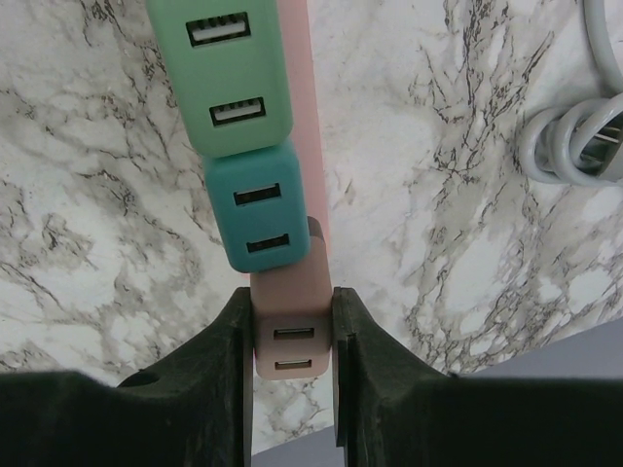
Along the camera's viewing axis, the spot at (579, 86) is 208 mm out.
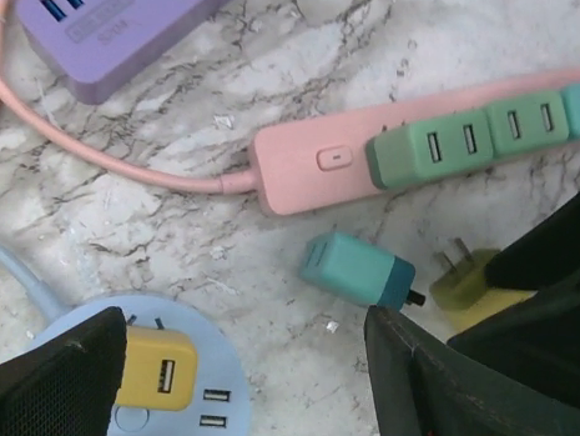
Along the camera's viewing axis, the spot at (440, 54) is 325 mm out.
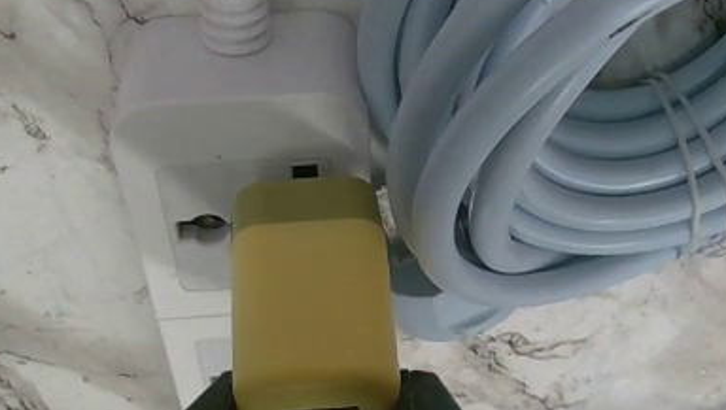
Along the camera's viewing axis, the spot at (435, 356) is 244 mm out.
